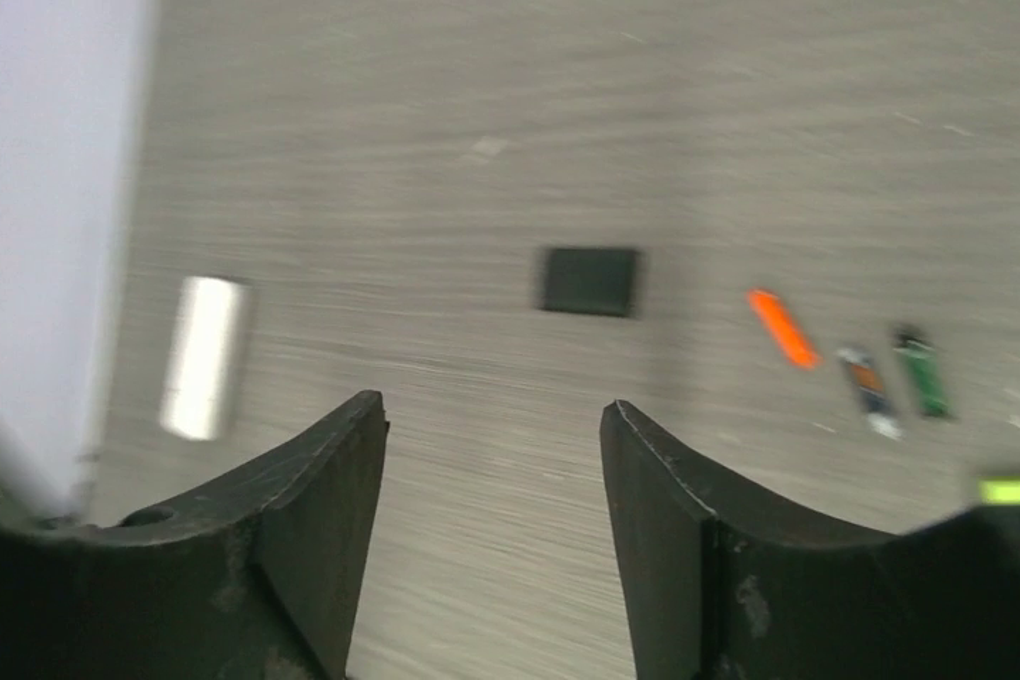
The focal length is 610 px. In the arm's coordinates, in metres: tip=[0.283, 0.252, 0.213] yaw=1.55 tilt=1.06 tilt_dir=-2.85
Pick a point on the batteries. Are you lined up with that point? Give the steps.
Batteries: at (869, 390)
Where the gripper would land if lowered straight down: (684, 407)
Offset right in the picture: about 0.087 m
Offset up in the picture: about 0.008 m
Picture right, in the arm's axes = (cos(yaw), sin(yaw)) = (cos(1.55), sin(1.55)) = (0.021, 1.000)
Picture up, in the arm's axes = (-sin(yaw), cos(yaw)) = (-1.000, 0.021)
Move = offset right * picture right + offset up * picture up = 0.087 * (0.021, 1.000) + 0.008 * (-1.000, 0.021) = (-0.006, 0.087) m
New position = tip + move = (0.283, 0.252) + (-0.006, 0.087) = (0.277, 0.339) m
Distance to move = sqrt((-0.006)^2 + 0.087^2) = 0.087 m
Lined up (within 0.02 m)? 0.087 >= 0.02, so no
